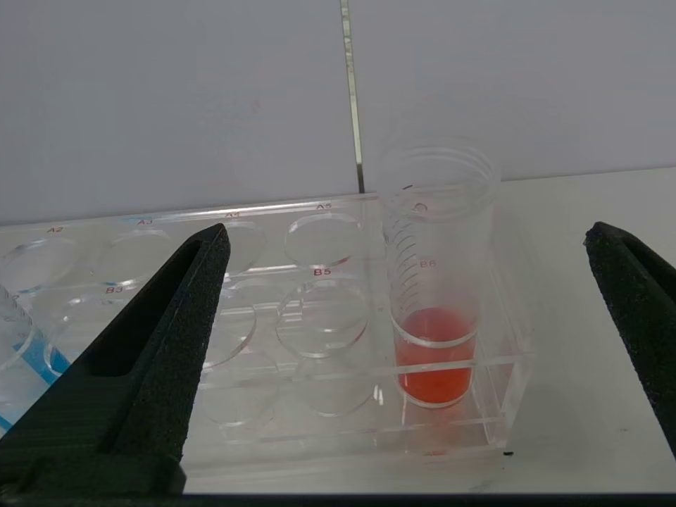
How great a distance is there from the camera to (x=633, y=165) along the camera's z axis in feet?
0.99

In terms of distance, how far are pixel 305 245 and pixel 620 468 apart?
0.19 m

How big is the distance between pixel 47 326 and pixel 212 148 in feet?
0.48

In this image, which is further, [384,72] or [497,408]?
[384,72]

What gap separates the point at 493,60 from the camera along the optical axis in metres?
0.25

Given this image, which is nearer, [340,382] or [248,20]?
[340,382]

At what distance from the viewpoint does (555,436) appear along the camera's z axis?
191mm

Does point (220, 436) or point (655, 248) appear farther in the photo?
point (655, 248)

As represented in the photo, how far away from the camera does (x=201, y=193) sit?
1.035 feet

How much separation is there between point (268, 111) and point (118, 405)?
0.768ft

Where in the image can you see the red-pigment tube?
(435, 282)

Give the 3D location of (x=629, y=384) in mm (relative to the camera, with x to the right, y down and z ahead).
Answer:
(138, 62, 204)

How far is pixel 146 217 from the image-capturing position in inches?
12.75

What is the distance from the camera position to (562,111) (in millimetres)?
274

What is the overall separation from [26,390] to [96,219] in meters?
0.20

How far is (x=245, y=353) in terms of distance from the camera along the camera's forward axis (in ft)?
0.72

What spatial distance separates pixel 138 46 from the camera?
0.813ft

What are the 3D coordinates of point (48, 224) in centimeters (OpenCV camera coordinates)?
(-20.2, -2.1, 33.1)
